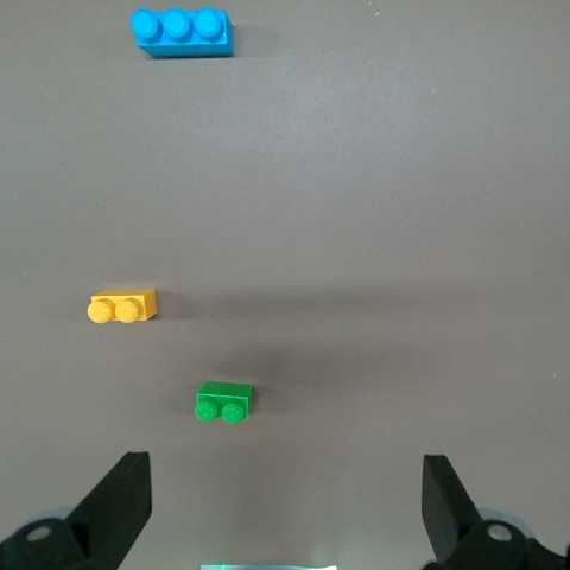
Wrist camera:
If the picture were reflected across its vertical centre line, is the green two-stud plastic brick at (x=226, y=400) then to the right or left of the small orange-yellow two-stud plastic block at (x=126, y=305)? left
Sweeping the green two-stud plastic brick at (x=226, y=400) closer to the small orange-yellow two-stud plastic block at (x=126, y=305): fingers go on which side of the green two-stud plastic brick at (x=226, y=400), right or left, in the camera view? right
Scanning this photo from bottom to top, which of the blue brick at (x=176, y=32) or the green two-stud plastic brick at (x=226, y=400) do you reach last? the blue brick
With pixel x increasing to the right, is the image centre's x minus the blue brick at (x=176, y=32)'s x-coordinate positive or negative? positive
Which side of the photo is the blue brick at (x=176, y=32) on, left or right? left
